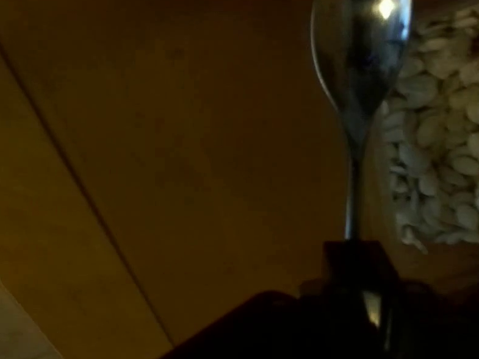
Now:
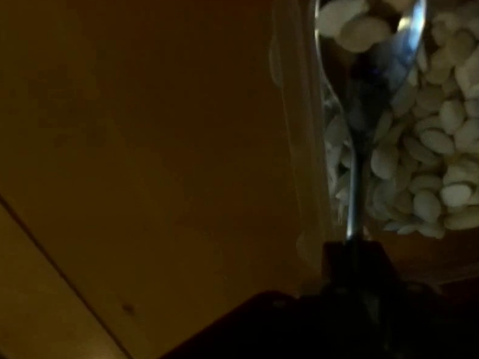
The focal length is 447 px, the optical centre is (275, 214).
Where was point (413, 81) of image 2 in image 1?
[441, 122]
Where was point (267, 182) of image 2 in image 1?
[330, 222]
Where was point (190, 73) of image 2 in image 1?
[271, 138]
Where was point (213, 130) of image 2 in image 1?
[288, 181]
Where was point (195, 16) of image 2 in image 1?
[276, 96]
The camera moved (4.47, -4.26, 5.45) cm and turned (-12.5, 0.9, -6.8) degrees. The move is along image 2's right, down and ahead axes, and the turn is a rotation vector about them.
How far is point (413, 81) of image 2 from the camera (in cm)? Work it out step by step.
In image 1: (441, 122)
Lens distortion: small
Corrected for the turn = (441, 122) rotated by (12.5, -0.9, 6.8) degrees = (460, 37)
Shift in x = 460 - 413 = 47 px
Pixels from centre = 460 - 275 = 185 px
Depth = (focal length * move right - pixels from centre * move ahead) / shift = (447 * 4.47 - 185 * 5.45) / 47 = (1998.09 - 1008.25) / 47 = 989.84 / 47 = 21.1 cm
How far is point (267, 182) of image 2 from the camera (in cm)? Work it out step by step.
In image 1: (330, 222)
Lens distortion: small
Corrected for the turn = (330, 222) rotated by (12.5, -0.9, 6.8) degrees = (328, 130)
Shift in x = 328 - 267 = 61 px
Pixels from centre = 328 - 275 = 53 px
Depth = (focal length * move right - pixels from centre * move ahead) / shift = (447 * 4.47 - 53 * 5.45) / 61 = (1998.09 - 288.85) / 61 = 1709.24 / 61 = 28.0 cm
